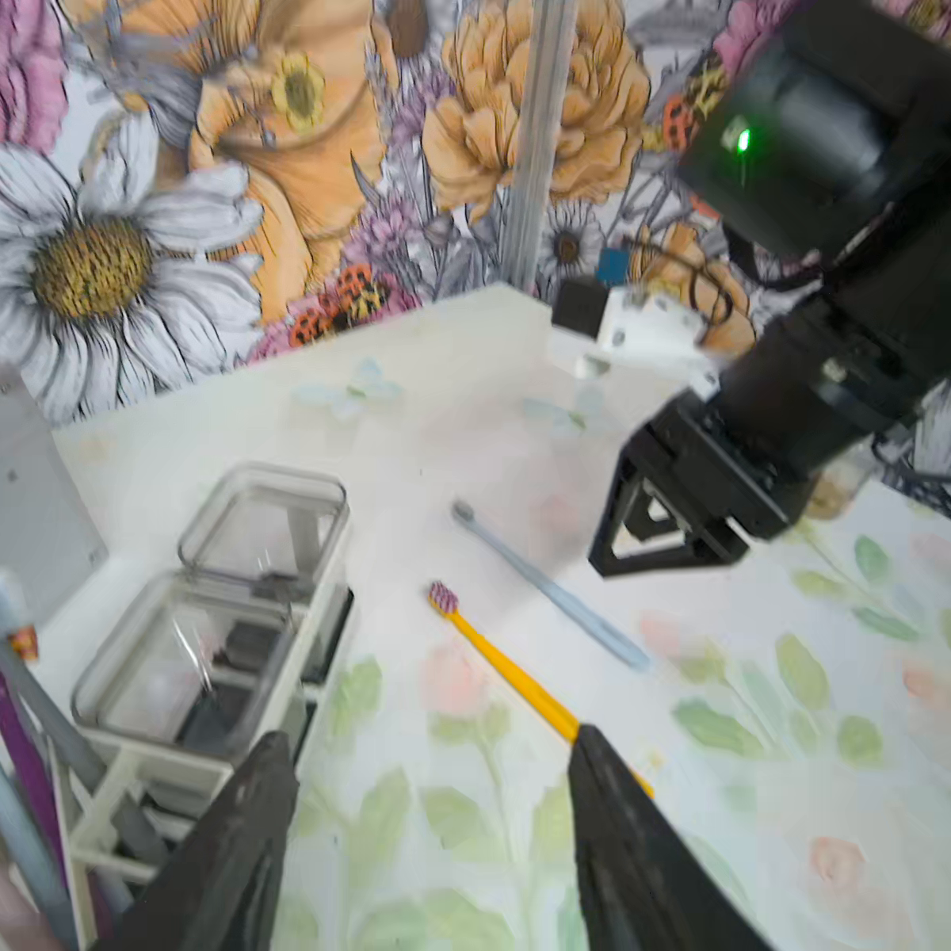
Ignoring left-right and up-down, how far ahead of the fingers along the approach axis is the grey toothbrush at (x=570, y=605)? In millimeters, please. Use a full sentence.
The gripper's remaining advance to be level with the grey toothbrush at (x=570, y=605) is 244 mm.

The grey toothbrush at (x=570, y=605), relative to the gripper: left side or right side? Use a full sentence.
The grey toothbrush at (x=570, y=605) lies to the gripper's right.

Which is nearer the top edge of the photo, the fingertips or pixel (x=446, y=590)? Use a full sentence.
Pixel (x=446, y=590) is closer to the top edge than the fingertips.

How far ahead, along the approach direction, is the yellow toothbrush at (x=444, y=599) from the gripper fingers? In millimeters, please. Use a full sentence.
Looking down the gripper's axis, the fingertips are behind the yellow toothbrush at (x=444, y=599) by 235 mm.

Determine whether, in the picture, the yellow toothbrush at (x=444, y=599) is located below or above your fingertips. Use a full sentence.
The yellow toothbrush at (x=444, y=599) appears above the fingertips in the picture.

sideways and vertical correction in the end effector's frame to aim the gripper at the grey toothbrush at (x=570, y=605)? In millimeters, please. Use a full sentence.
Aligning the claw with the grey toothbrush at (x=570, y=605) in the gripper's frame takes 100 mm to the right and 180 mm down.

